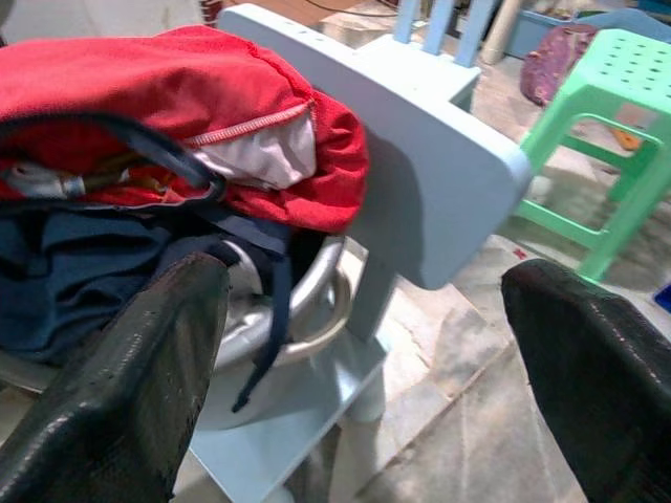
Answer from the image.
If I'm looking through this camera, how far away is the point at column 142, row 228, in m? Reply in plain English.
The point at column 142, row 228 lies at roughly 0.269 m from the camera.
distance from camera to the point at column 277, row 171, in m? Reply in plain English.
The z-distance from the camera to the point at column 277, row 171 is 0.323 m.
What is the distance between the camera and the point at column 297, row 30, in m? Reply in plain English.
The point at column 297, row 30 lies at roughly 0.421 m from the camera.
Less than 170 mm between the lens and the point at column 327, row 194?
no
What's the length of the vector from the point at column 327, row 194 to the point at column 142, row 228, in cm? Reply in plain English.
Straight-line distance, the point at column 327, row 194 to the point at column 142, row 228: 13.9 cm.
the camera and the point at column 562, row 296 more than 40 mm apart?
yes
